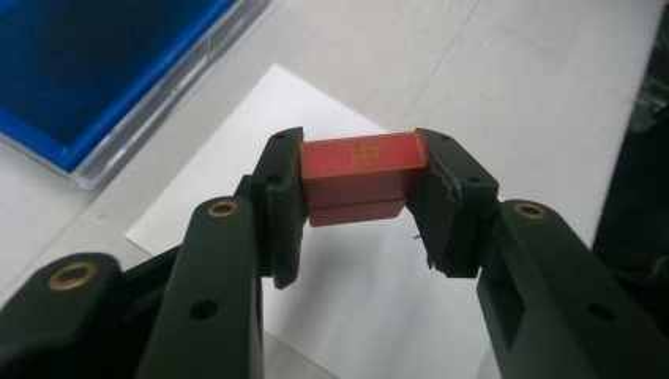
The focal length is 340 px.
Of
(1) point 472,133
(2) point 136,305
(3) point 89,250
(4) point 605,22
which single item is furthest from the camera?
(4) point 605,22

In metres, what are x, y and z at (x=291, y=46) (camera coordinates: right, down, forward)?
(-0.023, -0.075, 0.178)

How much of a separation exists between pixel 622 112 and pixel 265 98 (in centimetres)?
19.8

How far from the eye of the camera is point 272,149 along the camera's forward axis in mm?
86

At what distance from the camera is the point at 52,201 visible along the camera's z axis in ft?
0.455

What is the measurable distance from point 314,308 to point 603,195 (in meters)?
0.155

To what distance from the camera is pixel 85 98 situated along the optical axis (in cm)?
14.0

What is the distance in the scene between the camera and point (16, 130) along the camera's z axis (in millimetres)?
132

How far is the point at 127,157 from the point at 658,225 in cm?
24.2

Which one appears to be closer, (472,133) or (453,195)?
(453,195)

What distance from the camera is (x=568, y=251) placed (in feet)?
0.200

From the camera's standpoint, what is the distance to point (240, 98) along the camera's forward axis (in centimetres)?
16.4

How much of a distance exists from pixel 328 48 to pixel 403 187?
0.120 m

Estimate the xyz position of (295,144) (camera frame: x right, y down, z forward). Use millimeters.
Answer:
(-10, -11, 86)

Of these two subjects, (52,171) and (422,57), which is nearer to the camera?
(52,171)

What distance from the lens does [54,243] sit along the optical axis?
13.3cm

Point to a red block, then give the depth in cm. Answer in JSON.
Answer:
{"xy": [362, 174], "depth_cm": 7.9}

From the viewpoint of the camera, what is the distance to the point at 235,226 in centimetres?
6.8
